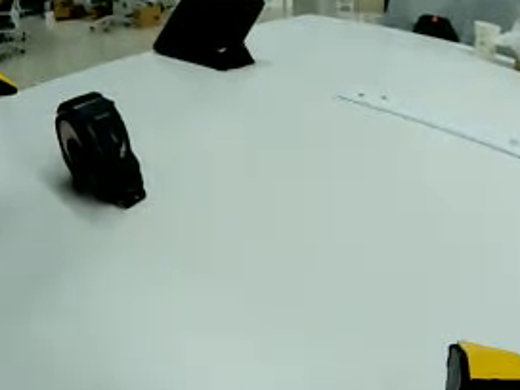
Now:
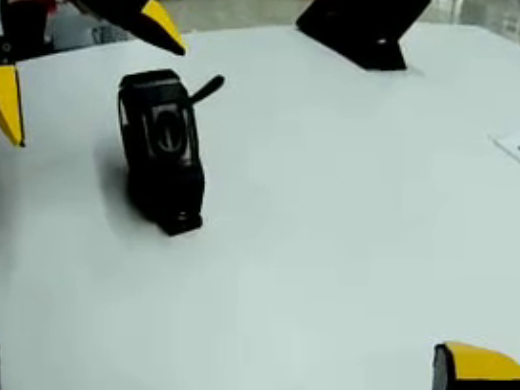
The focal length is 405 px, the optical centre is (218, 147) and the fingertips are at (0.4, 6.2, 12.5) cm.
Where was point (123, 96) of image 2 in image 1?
[64, 118]
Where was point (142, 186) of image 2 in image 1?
[94, 178]
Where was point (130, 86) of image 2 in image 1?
[70, 109]
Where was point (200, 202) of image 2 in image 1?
[141, 179]
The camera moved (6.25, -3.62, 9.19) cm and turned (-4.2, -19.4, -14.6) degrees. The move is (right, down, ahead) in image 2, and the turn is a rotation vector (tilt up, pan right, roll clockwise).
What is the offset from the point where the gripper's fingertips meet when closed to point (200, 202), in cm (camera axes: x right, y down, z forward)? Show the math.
In image 1: (141, 179)
Lens distortion: small
Corrected for the turn = (141, 179) rotated by (4.2, 19.4, 14.6) degrees = (276, 146)
Disparity in x = 276 - 200 = 76 px
Pixels from centre = 276 - 218 = 58 px
Depth = (focal length * move right - pixels from centre * move ahead) / disparity = (405 * 6.25 - 58 * 9.19) / 76 = (2531.25 - 533.02) / 76 = 1998.23 / 76 = 26.3 cm
Right of the camera = (x - centre x) * depth / focal length = (200 - 218) * 26.3 / 405 = -1.2 cm
Down from the camera = (y - centre y) * depth / focal length = (202 - 147) * 26.3 / 405 = 3.6 cm
From the fingertips = (right, down, depth) - fingertips = (-1.2, 3.6, 26.3) - (0.4, 6.2, 12.5) = (-1.6, -2.6, 13.8) cm
Between the fingers? no
